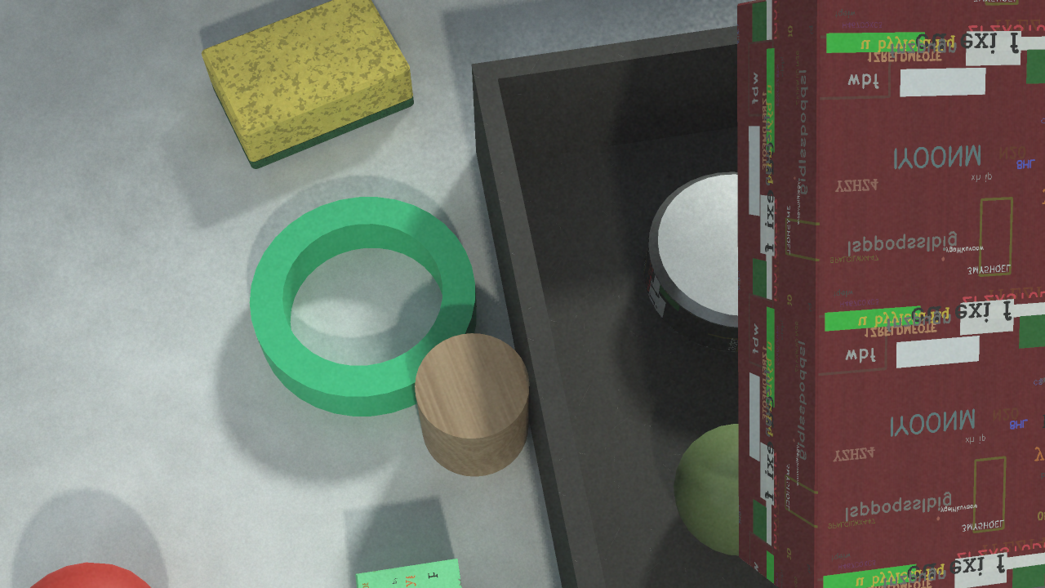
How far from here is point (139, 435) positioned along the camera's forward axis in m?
0.609

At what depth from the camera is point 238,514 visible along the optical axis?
1.943ft

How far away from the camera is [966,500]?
16.96 inches

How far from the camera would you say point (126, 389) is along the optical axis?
0.620 meters

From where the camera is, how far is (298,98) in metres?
0.658

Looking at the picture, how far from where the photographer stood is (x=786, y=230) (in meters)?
0.424

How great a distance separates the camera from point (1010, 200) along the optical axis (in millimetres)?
421

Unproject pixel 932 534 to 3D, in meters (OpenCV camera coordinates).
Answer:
(0.135, 0.079, 0.429)

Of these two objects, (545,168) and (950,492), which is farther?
(545,168)

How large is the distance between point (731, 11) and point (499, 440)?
301 mm

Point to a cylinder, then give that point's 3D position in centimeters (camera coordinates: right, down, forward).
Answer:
(473, 403), at (-2.1, 4.8, 56.5)

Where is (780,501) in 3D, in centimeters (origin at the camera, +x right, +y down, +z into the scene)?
(8.7, 7.1, 44.1)

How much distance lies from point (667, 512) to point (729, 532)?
5.1 cm

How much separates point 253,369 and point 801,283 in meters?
0.305

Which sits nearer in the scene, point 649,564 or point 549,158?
point 649,564

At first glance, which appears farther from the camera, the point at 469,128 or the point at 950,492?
the point at 469,128

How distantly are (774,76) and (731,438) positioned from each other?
183 millimetres

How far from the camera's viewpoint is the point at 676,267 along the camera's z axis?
1.996ft
